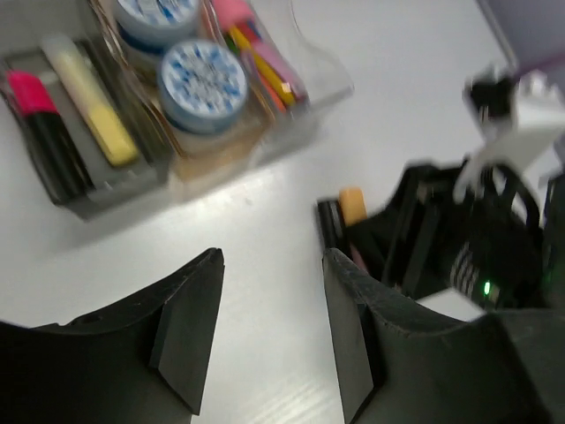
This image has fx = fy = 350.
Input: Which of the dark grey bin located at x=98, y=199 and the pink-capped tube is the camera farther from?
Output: the pink-capped tube
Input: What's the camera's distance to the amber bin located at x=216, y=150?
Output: 10.5 in
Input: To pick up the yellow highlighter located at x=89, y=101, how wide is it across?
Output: 0.9 in
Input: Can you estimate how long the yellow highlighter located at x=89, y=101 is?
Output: 4.5 in
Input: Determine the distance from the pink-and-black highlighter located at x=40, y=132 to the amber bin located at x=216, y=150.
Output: 5.0 in
